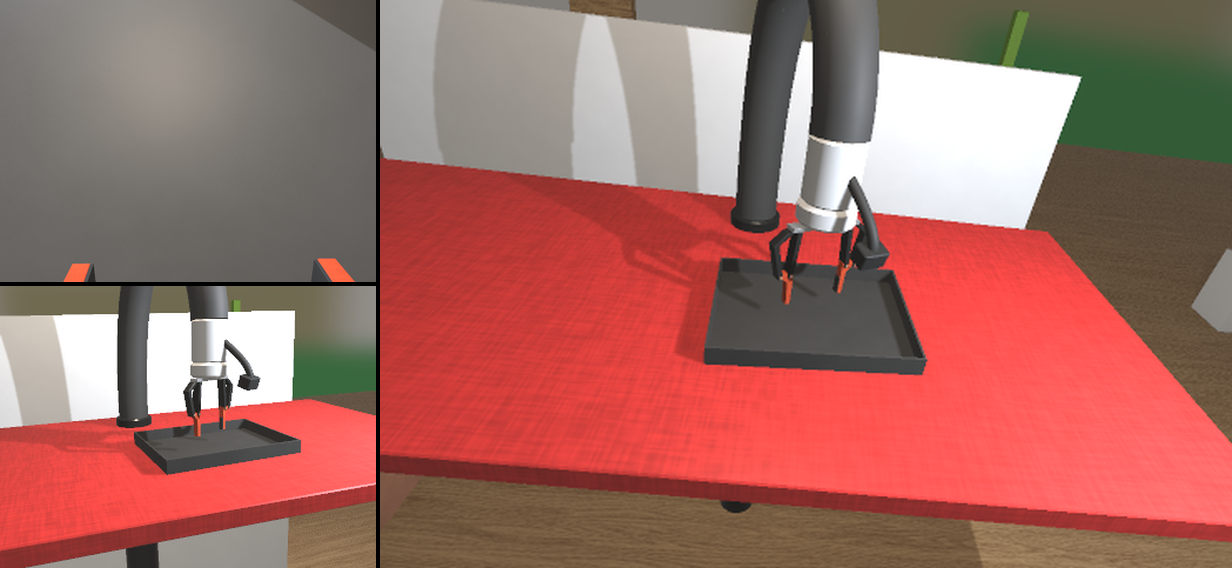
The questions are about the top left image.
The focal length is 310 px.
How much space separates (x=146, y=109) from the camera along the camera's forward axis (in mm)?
119

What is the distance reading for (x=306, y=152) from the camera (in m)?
0.131

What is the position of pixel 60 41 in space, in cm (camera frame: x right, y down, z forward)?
(-4.6, -3.6, 10.8)

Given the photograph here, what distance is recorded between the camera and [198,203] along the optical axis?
5.23 inches

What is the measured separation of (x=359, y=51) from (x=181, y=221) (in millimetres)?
97

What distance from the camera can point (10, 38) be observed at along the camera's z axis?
0.348 feet

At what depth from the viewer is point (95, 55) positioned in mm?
111

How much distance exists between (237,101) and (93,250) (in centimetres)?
8.9

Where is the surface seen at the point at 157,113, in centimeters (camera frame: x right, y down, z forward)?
(-1.2, -1.0, 12.0)

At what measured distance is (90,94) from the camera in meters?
0.115

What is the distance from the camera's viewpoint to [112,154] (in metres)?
0.123

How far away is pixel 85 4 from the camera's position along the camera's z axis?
0.106m

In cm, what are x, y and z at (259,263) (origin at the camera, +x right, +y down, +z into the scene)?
(3.2, 5.6, 14.5)

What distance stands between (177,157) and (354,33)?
0.081 m

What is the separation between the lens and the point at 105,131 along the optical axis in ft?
0.392
